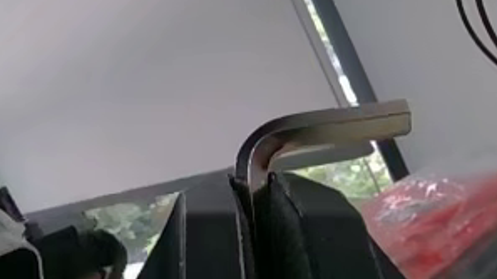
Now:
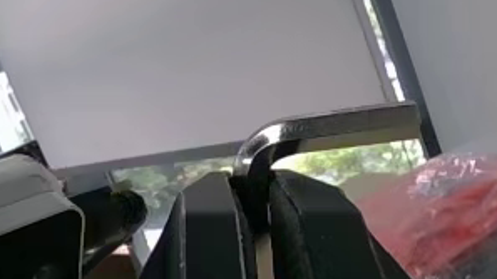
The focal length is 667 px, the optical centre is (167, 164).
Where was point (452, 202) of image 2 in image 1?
[419, 229]
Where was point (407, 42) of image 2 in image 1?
[360, 58]
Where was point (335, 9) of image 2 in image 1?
[290, 37]
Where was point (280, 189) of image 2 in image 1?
on the gripper
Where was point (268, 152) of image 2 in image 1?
on the gripper
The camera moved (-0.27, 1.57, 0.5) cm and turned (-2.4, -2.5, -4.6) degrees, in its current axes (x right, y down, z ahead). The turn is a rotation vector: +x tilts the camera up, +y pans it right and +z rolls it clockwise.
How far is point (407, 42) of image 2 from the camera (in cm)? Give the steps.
Same point in image 1: (360, 58)
Lens distortion: small
Without the rotation = (360, 58) rotated by (2.4, 2.5, 4.6) degrees = (403, 45)
Disparity in x = 403 − 407 = -4 px, too small to triangulate
Estimated depth ≈ 108.4 cm
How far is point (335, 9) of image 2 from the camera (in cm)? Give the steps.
Same point in image 1: (290, 37)
Lens distortion: small
Without the rotation = (290, 37) rotated by (2.4, 2.5, 4.6) degrees = (333, 18)
Disparity in y = 18 − 9 = 9 px, too small to triangulate
Estimated depth ≈ 117.6 cm
